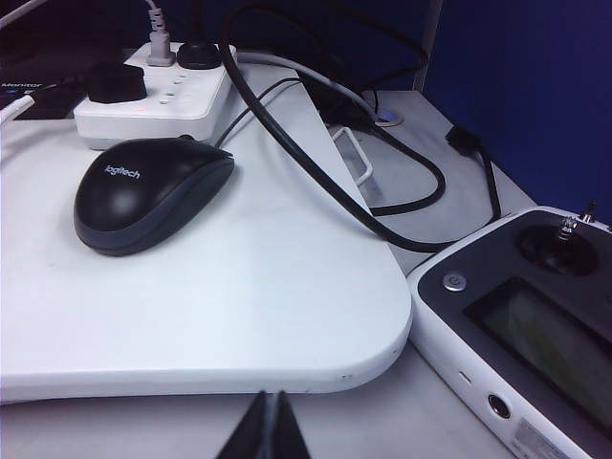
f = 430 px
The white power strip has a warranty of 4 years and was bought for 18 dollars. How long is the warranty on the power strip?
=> 4 years
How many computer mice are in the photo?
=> There is one computer mouse.
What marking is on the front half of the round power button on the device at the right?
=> It has a power symbol on it.
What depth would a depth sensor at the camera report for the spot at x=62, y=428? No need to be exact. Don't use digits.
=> Nineteen centimetres.
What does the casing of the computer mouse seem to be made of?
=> It seems to be made of plastic.
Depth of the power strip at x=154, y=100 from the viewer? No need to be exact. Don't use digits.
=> Thirty-one centimetres.
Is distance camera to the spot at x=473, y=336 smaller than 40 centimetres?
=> Yes.
